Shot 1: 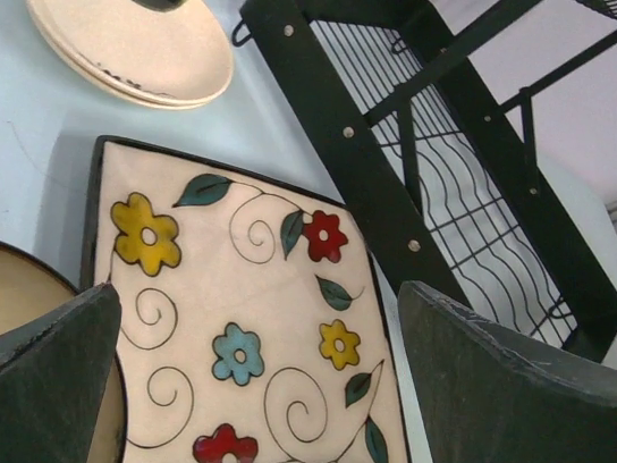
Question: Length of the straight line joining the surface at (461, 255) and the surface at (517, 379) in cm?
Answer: ~39.3 cm.

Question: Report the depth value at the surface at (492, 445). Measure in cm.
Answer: ~9.3 cm.

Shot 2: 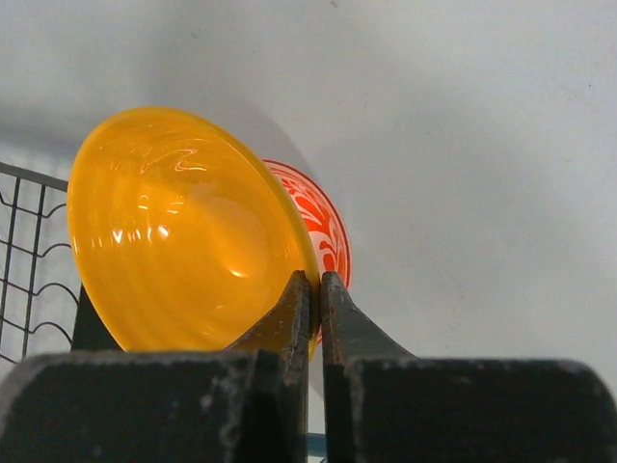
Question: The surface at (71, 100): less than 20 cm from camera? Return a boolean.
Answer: False

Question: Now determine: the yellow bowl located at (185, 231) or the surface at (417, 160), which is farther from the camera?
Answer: The surface at (417, 160).

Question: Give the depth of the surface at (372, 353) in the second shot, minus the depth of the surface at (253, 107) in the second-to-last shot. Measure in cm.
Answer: -32.2 cm.

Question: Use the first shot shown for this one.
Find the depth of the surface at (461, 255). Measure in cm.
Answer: ~46.3 cm.

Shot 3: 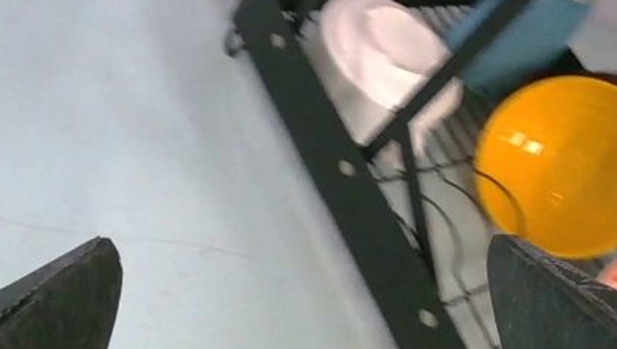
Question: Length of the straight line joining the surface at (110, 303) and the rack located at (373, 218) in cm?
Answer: ~22.4 cm.

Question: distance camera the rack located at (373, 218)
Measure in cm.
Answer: ~35.3 cm.

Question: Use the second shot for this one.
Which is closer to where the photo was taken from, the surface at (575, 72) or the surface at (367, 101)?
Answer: The surface at (575, 72).

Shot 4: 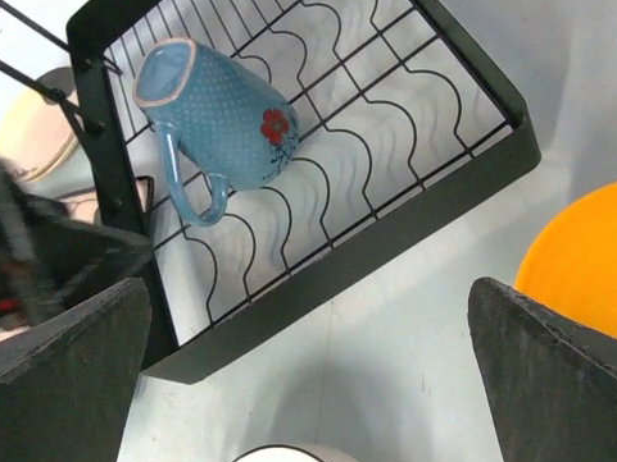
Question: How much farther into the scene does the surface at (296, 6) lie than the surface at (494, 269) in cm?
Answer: ~13.3 cm.

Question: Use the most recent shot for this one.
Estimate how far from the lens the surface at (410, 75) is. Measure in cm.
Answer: ~38.4 cm.

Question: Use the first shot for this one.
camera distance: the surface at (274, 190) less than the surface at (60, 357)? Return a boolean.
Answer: False

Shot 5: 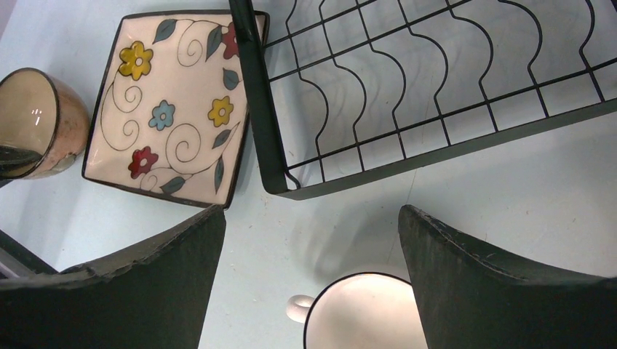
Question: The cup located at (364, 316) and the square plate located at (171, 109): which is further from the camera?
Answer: The square plate.

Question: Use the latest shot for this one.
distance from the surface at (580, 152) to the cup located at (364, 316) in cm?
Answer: ~21.5 cm.

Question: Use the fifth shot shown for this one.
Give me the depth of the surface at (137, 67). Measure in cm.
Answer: ~38.2 cm.

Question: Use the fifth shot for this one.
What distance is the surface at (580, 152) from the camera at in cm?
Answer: ~23.9 cm.

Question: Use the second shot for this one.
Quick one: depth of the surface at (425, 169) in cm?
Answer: ~24.8 cm.

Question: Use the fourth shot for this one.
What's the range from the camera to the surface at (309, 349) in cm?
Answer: ~37.6 cm.

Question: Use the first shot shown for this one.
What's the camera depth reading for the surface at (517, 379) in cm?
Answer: ~8.4 cm.

